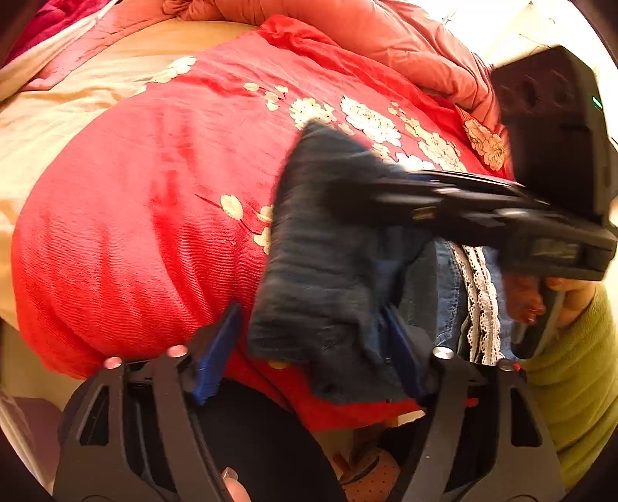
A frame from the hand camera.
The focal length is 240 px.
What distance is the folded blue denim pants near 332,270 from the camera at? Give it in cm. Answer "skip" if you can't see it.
9.8 centimeters

